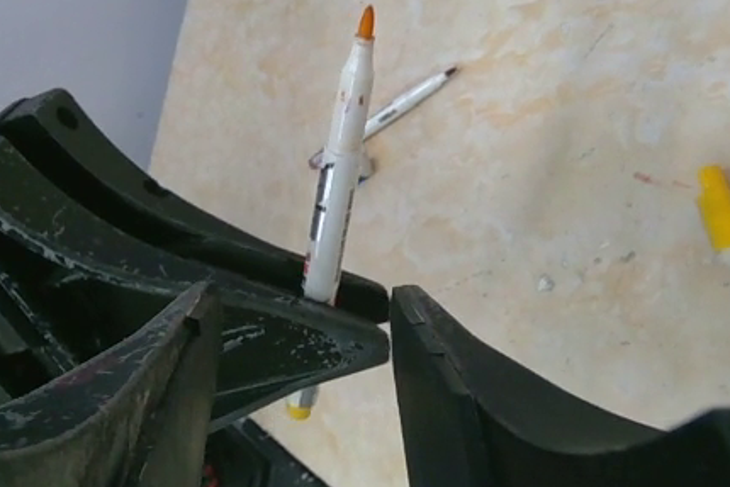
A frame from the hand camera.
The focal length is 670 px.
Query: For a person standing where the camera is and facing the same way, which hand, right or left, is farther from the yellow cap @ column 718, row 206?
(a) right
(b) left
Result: (b)
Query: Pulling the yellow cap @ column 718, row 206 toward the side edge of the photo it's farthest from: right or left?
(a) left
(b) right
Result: (a)
